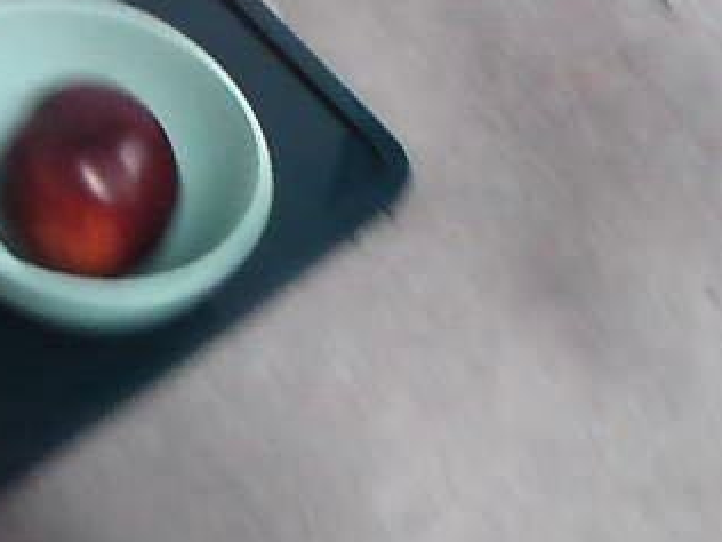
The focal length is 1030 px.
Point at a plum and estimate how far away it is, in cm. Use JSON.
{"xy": [92, 174], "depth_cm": 34.6}
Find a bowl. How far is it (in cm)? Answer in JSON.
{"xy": [215, 108], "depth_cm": 38.6}
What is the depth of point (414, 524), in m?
0.39
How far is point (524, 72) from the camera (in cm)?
53.3
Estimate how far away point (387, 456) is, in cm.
40.2
